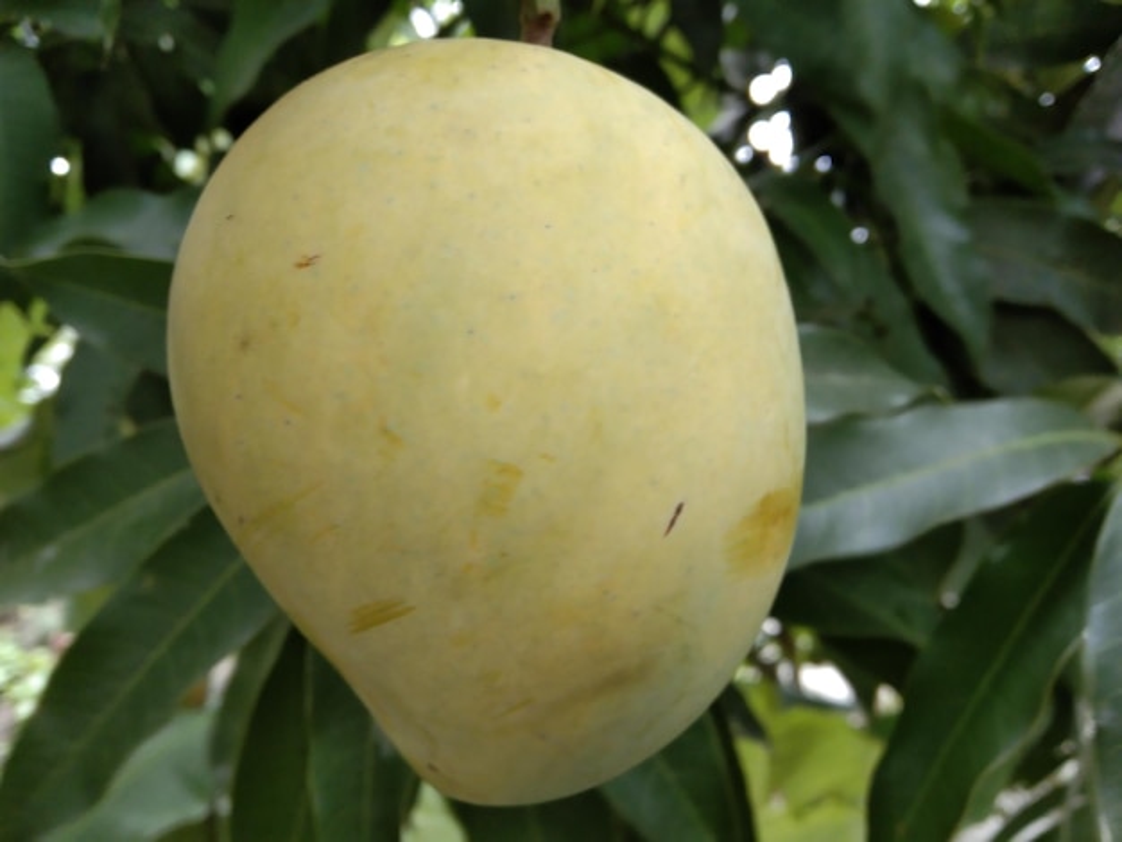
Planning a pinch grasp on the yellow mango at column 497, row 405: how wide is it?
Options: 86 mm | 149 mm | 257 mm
86 mm

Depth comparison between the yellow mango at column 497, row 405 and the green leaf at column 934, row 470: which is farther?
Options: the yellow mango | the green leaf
the green leaf

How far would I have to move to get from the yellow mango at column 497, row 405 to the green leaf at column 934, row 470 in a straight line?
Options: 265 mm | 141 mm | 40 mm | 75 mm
141 mm

